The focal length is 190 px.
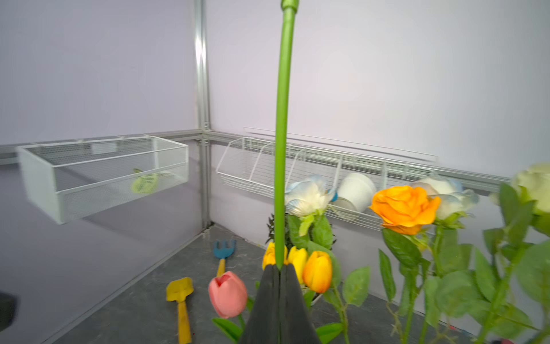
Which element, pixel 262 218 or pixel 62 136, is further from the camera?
pixel 262 218

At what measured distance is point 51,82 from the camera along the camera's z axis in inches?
15.69

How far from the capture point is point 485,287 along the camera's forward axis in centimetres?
20.8

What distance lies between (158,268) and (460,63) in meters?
0.96

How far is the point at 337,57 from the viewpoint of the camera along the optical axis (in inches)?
20.59

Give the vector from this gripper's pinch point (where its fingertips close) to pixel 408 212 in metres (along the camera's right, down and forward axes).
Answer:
(0.165, 0.003, 0.147)

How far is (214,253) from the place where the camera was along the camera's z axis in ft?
2.28

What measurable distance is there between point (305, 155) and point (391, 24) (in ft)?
1.20

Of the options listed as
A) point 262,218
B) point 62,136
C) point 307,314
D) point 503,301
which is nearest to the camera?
point 307,314

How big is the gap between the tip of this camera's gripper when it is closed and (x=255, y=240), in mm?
710

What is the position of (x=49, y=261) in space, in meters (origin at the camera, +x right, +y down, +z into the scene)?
(-0.514, 0.200, 0.436)

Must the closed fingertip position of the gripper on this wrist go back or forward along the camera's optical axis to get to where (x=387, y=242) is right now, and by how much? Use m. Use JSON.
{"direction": "forward", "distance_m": 0.181}

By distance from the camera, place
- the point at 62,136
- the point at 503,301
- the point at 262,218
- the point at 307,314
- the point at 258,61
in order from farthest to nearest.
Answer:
the point at 262,218 > the point at 258,61 > the point at 62,136 > the point at 503,301 > the point at 307,314

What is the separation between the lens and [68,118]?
0.43 metres

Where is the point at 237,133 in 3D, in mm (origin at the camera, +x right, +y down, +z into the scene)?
(-146, -117, 723)

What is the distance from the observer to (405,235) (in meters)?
0.26

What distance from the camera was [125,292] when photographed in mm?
544

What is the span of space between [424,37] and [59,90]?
31.86 inches

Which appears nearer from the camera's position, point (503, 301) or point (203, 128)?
point (503, 301)

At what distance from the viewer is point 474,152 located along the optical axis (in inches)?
17.08

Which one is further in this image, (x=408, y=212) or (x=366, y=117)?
(x=366, y=117)

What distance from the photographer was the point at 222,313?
20.7 cm

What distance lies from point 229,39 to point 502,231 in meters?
0.77

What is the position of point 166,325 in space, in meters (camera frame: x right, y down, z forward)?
(-0.271, 0.362, 0.472)

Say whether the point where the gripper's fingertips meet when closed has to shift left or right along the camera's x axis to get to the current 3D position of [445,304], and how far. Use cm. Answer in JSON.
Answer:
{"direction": "right", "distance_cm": 19.8}

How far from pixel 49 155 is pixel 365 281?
0.63m

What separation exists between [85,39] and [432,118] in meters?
0.81
